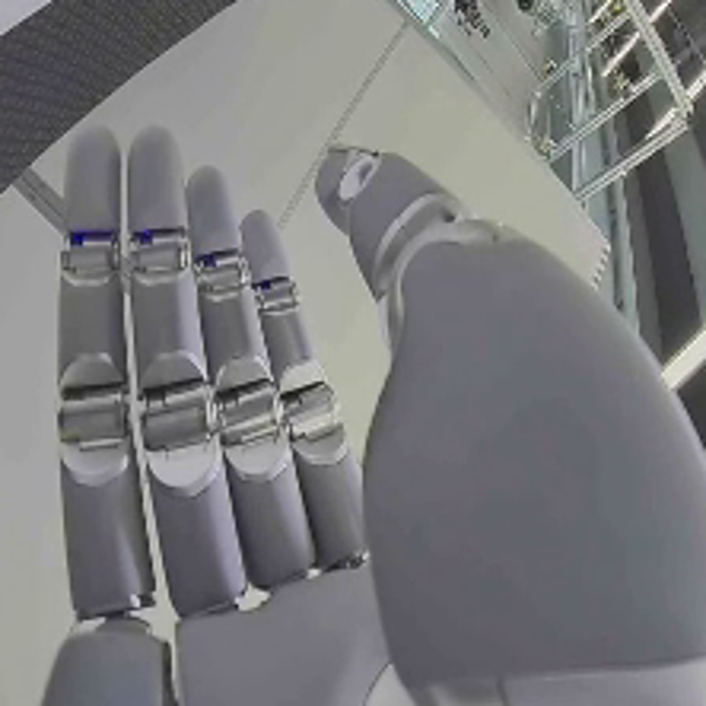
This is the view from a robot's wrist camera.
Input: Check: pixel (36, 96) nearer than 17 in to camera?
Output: yes
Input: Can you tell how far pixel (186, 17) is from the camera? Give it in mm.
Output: The range from the camera to pixel (186, 17) is 359 mm.
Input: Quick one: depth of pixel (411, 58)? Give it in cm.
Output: Pixel (411, 58) has a depth from the camera of 82.0 cm.
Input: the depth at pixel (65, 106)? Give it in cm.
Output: Pixel (65, 106) is at a depth of 27.3 cm.
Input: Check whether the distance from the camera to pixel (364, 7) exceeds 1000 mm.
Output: no
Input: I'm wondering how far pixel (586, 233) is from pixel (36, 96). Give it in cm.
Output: As the crow flies, pixel (36, 96) to pixel (586, 233) is 116.6 cm.
